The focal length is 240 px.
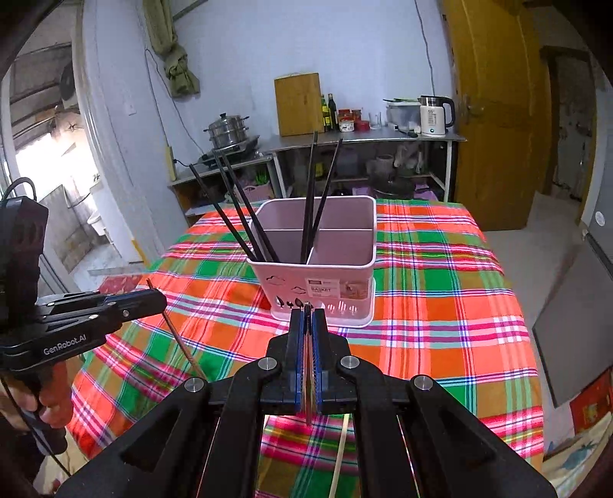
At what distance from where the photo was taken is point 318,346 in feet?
0.29

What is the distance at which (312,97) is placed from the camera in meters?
1.31

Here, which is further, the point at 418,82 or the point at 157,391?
the point at 418,82

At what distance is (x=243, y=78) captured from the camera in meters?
1.30

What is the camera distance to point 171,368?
0.28 metres

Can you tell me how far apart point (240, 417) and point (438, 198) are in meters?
1.57

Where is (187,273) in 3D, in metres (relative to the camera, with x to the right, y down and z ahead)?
(-0.246, 0.034, 0.455)

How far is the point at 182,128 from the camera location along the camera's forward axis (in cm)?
137.4

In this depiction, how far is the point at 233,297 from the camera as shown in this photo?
377 millimetres

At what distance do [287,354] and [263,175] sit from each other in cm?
139.2

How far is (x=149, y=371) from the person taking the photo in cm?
28.1

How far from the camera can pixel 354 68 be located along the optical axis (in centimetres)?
119.1

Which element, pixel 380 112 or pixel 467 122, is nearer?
pixel 467 122

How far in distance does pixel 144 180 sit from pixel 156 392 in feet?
4.38

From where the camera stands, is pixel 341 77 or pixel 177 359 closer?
pixel 177 359

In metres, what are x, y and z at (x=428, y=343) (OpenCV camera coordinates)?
(0.154, 0.108, 0.252)

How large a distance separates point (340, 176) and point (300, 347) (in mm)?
1618
